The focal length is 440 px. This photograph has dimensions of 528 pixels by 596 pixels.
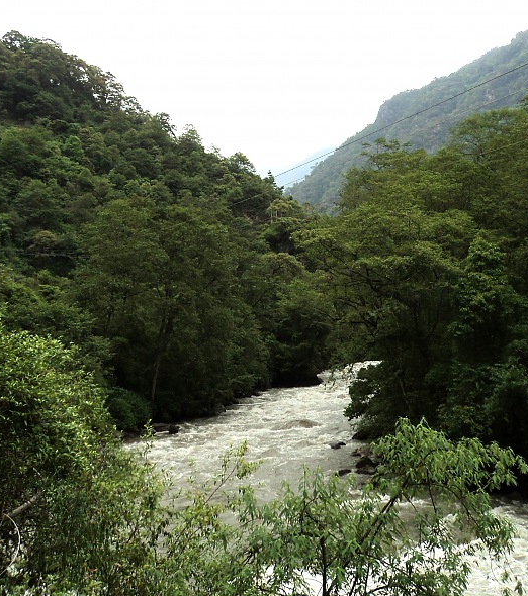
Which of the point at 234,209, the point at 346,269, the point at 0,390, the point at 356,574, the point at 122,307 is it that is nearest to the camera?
the point at 356,574

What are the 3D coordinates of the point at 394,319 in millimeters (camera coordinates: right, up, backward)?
(4525, -738, -14914)

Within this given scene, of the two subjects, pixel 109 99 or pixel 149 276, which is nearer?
pixel 149 276

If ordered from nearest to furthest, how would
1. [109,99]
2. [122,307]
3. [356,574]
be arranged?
[356,574]
[122,307]
[109,99]

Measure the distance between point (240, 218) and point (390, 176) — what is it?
26735 millimetres

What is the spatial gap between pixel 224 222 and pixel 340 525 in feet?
101

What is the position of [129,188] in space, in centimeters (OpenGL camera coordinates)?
(-1194, 991, -4036)

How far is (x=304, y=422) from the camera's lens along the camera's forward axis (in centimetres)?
2085

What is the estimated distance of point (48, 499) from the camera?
17.4ft

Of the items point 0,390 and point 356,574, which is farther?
point 0,390

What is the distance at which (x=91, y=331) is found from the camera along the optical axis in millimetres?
20304

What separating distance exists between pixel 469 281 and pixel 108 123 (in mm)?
50922

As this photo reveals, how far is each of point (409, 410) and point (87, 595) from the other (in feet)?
39.7

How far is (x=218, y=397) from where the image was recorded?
84.6 feet

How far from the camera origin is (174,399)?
77.0ft

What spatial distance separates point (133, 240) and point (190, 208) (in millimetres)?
4147

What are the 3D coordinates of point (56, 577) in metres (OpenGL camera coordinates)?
(-1.98, -2.68, -4.53)

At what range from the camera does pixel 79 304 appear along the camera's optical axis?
69.9 feet

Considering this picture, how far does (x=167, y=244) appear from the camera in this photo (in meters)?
22.4

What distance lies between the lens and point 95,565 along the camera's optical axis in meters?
4.93

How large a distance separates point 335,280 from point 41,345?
11.7 m

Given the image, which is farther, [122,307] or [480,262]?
[122,307]

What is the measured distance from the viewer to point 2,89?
49.2 m
